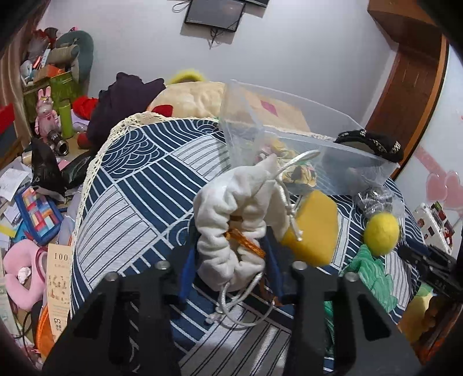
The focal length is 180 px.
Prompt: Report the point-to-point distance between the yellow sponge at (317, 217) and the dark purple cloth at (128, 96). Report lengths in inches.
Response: 25.8 in

